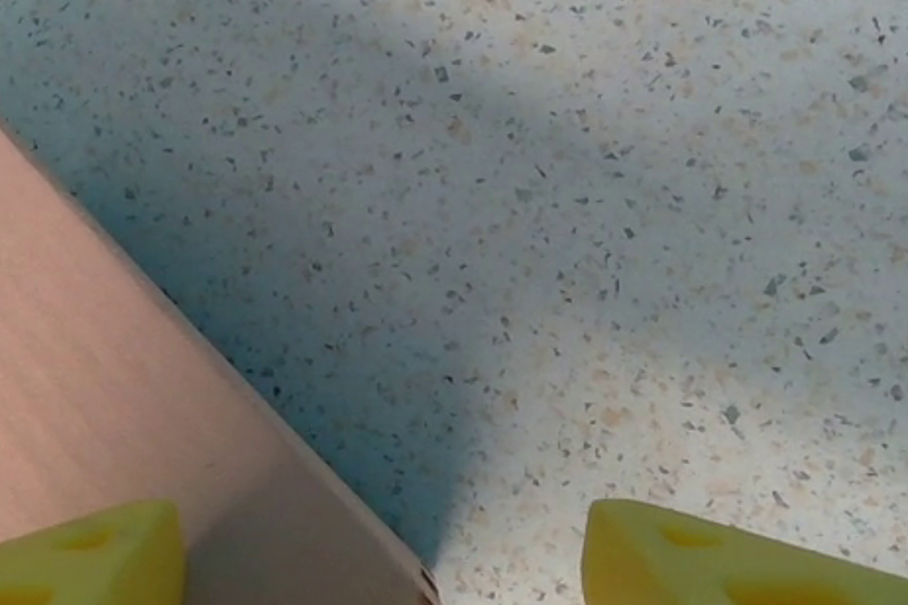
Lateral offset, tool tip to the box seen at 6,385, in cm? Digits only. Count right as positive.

-5.1

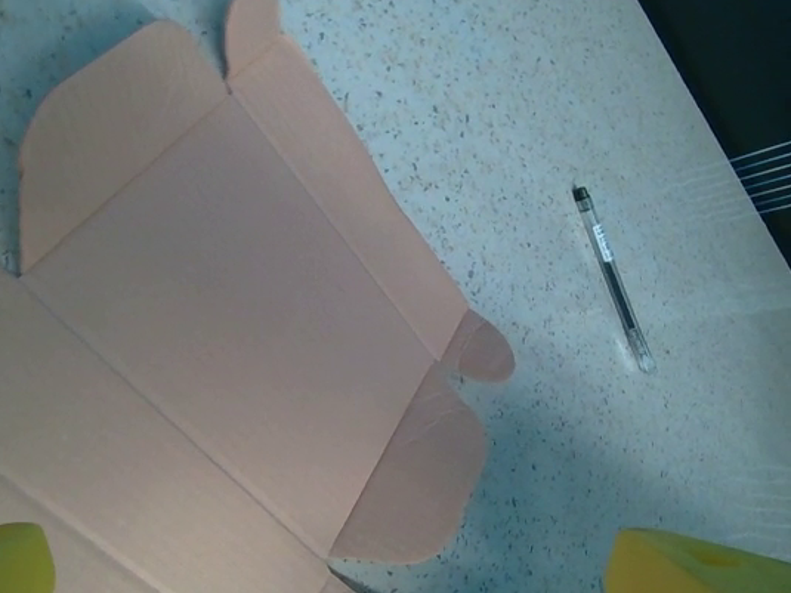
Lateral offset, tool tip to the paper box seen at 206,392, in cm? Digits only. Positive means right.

-4.0

